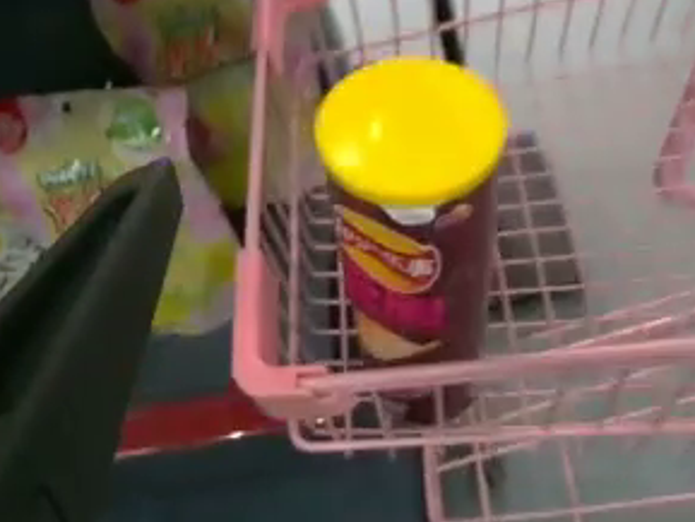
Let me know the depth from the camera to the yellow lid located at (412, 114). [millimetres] The camera is 286 mm from the yellow lid located at (412, 114).
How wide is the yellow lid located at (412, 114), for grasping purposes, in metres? Somewhere near 0.067 m.
